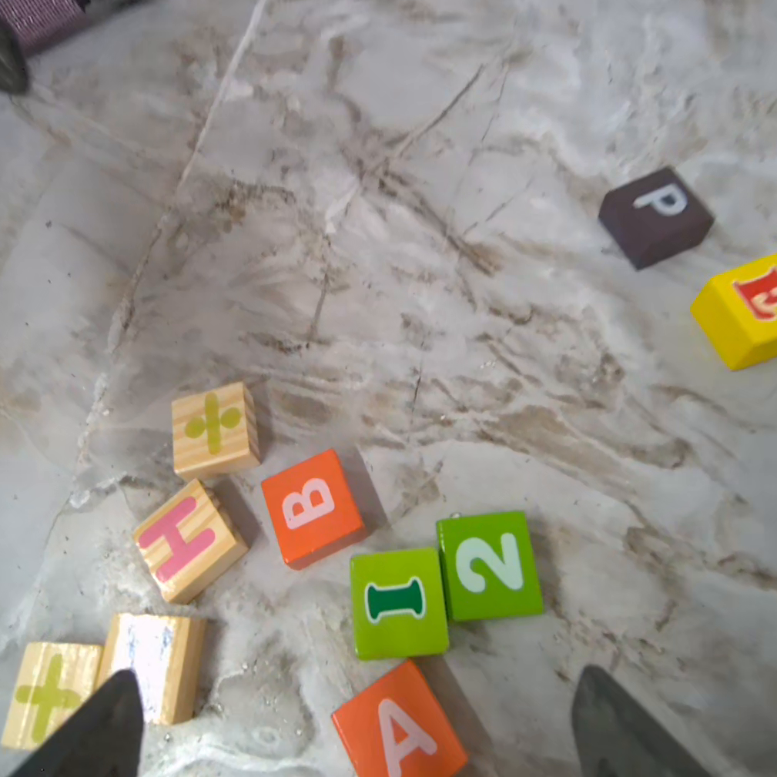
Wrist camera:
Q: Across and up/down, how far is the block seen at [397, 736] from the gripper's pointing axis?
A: Right: 1.0 centimeters, down: 6.0 centimeters.
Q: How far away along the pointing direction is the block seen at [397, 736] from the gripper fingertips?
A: Approximately 3.1 centimeters.
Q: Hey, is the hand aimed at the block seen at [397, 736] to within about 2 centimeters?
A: No.
